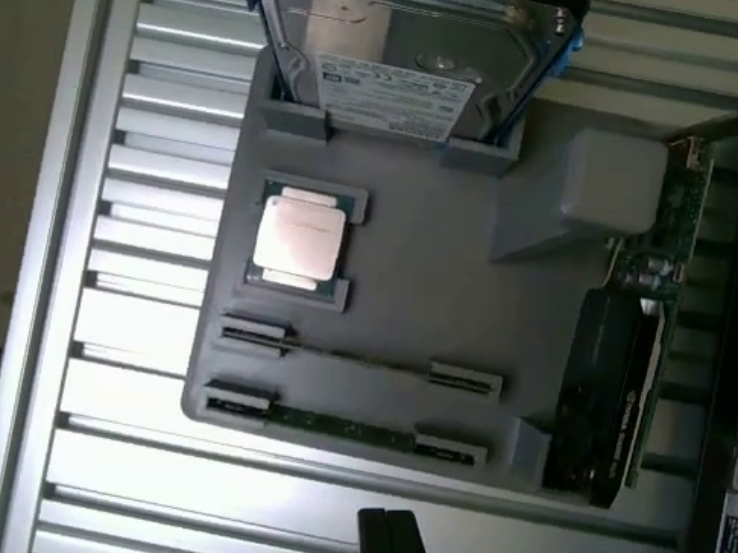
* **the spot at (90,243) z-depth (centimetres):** 32.6
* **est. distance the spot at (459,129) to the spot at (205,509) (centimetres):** 23.8
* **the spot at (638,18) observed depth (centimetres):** 34.2
